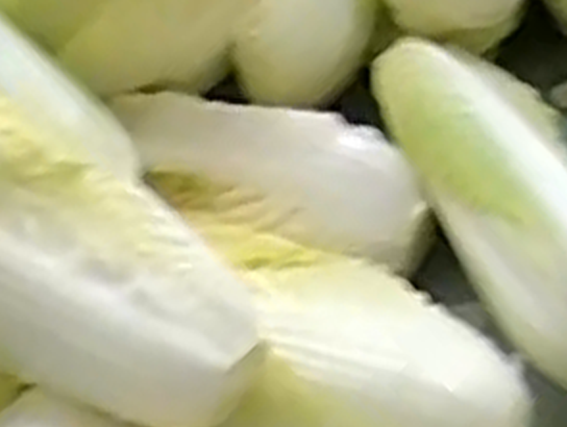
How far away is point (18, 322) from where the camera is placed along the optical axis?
0.49 m

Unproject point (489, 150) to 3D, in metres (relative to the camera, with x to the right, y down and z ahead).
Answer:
(0.087, -0.026, 0.558)

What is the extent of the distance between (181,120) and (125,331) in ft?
0.56

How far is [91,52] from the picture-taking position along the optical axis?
0.64 metres

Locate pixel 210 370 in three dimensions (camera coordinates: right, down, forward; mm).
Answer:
(-26, 56, 479)

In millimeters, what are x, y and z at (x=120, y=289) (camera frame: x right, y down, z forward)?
(-58, 27, 484)

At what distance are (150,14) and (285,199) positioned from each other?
0.11 meters

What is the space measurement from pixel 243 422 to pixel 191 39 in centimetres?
19.9

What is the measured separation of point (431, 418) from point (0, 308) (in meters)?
0.16

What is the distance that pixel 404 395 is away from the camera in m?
0.50

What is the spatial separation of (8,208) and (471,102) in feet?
0.68

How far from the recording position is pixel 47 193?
0.50 m

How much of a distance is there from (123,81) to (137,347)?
0.20m

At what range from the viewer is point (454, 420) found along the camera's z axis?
0.50 m

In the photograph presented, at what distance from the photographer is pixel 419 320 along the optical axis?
52.2 cm

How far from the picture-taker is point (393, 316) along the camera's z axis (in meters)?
0.52

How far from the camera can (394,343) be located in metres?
0.51

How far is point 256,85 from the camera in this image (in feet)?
2.27
